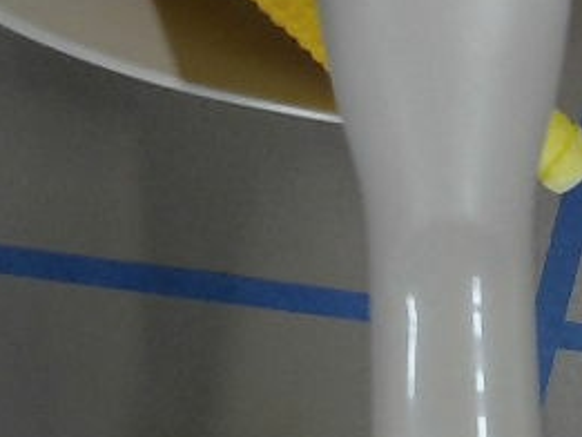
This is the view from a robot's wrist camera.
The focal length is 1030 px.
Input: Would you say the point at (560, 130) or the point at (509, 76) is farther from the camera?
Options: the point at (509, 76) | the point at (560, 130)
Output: the point at (560, 130)
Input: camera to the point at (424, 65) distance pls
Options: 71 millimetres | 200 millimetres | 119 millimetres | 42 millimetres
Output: 119 millimetres
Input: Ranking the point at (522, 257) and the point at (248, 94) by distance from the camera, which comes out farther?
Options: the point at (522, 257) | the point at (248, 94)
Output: the point at (248, 94)
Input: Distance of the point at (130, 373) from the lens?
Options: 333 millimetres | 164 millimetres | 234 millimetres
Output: 333 millimetres
